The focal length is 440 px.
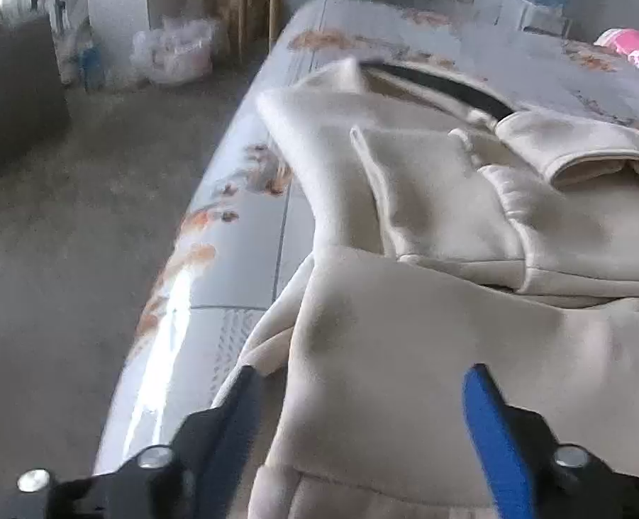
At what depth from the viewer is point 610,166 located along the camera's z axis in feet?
0.834

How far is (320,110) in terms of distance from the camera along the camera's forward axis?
0.866 ft

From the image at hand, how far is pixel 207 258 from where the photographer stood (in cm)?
20.9

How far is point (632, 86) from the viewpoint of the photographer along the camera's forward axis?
485 millimetres

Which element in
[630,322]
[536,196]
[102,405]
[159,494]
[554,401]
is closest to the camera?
[159,494]

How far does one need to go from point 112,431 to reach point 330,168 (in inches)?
6.31

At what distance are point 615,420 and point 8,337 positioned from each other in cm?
94.1

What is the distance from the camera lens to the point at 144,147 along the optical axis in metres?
1.141

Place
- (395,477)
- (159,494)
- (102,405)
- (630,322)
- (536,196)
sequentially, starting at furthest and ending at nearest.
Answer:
(102,405) → (536,196) → (630,322) → (395,477) → (159,494)

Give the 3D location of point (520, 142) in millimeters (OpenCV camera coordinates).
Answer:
(131, -78, 259)

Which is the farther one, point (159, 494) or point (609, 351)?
point (609, 351)

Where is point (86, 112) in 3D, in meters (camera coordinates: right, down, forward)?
(-0.815, -0.505, 1.294)

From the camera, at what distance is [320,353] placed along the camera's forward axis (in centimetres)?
14.4

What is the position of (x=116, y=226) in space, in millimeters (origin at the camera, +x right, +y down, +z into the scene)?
(-467, -76, 922)

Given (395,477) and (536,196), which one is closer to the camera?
(395,477)

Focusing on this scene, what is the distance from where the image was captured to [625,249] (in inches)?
7.96

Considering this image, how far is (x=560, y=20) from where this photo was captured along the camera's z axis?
1478mm

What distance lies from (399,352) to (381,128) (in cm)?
16.1

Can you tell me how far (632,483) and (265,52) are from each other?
185.5 centimetres

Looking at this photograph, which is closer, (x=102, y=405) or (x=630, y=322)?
(x=630, y=322)

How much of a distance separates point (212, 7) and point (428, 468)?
197.5 centimetres

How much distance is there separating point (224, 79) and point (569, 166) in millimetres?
1446

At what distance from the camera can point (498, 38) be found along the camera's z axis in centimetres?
55.2
